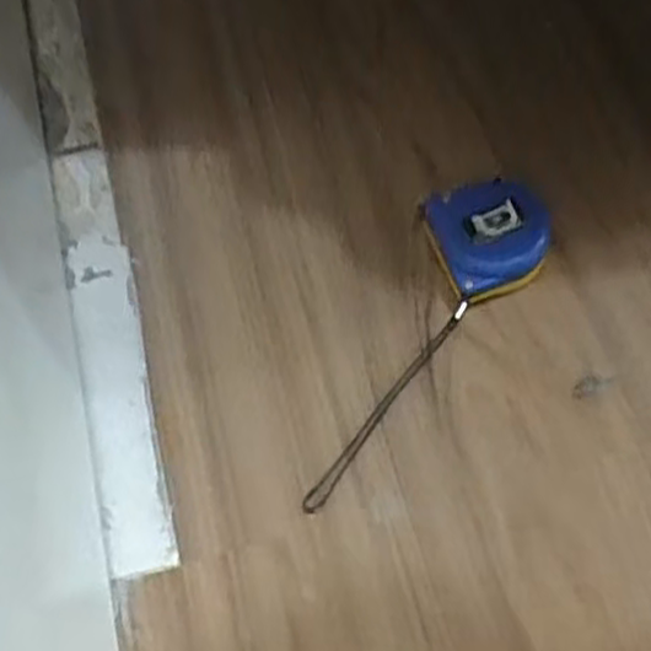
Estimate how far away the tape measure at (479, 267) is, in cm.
52.6
